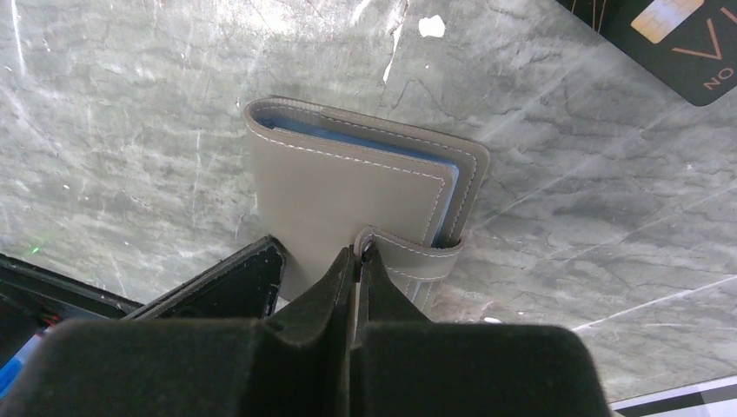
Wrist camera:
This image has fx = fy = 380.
> What's the range from the camera to the spot at pixel (536, 395) (centimeters)? Number only.
2.9
> the spot at pixel (456, 165) or the spot at pixel (282, 314) nearer to camera
spot at pixel (282, 314)
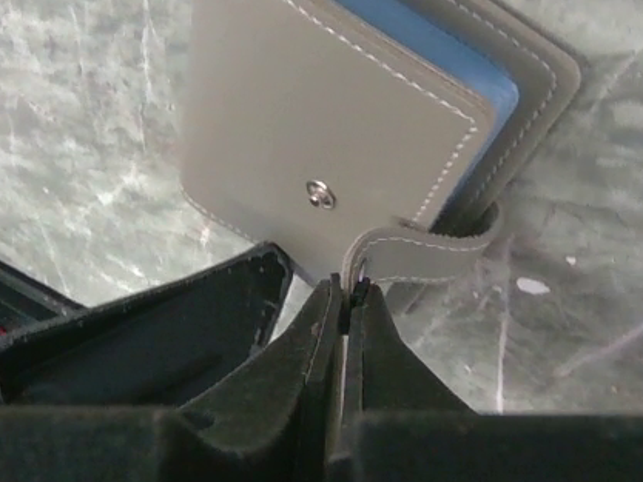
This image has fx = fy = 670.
> What's the range from the camera to the spot at pixel (161, 311) (centimeters)? Number only.
18.1
> the spot at pixel (370, 199) or the spot at pixel (326, 362) nearer to camera
spot at pixel (326, 362)
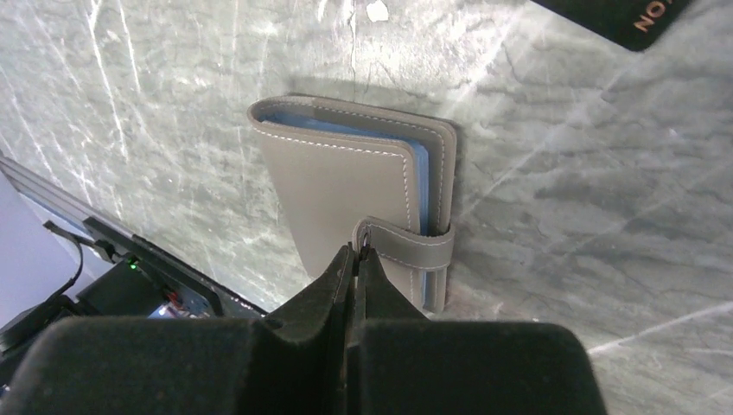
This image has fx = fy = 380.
> What's the range from the camera to the spot at pixel (319, 309) (centimeters)? Number only.
8.3
> the spot at pixel (474, 66) or the spot at pixel (289, 389) nearer to camera
spot at pixel (289, 389)
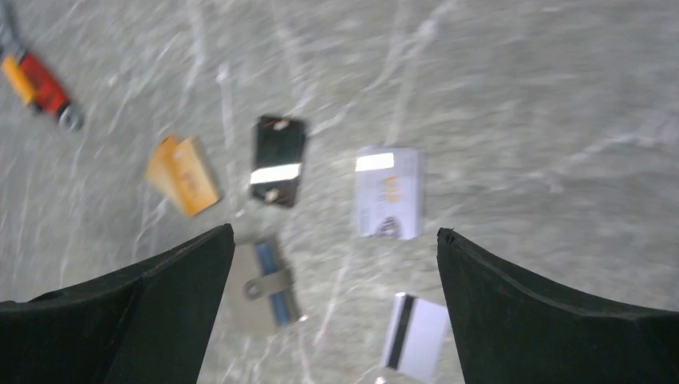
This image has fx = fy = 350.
> What's the range from the camera to the spot at pixel (271, 146) (centimeters)? Number only.
38.4
> the spot at pixel (50, 105) or the spot at pixel (538, 111) nearer to camera
spot at pixel (538, 111)
